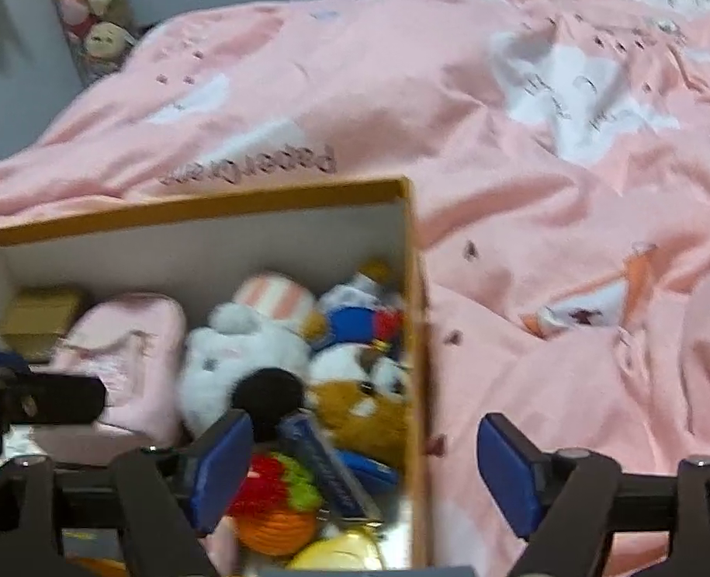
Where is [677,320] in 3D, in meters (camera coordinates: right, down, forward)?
(0.163, 0.015, 0.265)

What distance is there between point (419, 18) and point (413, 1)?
1.99 inches

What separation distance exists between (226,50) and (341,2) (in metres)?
0.221

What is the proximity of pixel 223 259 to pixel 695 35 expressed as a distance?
0.622 meters

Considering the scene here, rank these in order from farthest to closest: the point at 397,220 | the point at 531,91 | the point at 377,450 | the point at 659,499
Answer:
the point at 531,91
the point at 397,220
the point at 377,450
the point at 659,499

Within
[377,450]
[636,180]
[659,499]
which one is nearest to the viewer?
[659,499]

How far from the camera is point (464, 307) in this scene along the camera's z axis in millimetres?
344

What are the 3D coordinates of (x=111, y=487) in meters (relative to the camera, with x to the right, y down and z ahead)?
(-0.040, 0.032, 0.085)

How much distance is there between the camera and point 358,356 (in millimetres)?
278

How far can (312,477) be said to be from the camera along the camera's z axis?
249 millimetres

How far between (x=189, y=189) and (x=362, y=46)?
20.0 centimetres

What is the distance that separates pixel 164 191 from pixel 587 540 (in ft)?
1.610

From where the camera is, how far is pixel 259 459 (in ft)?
0.843

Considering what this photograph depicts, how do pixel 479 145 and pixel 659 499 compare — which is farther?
pixel 479 145

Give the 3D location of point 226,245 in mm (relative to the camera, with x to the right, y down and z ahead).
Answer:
(-75, -26, 339)

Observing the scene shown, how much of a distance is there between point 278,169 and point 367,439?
0.286 m

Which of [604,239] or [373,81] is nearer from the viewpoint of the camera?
[604,239]

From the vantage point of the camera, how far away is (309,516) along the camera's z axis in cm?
24.9

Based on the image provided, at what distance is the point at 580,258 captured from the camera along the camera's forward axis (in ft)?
1.089

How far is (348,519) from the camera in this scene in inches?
9.57

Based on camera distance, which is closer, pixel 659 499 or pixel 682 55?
pixel 659 499

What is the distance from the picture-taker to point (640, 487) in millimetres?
84

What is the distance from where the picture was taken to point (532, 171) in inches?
16.14
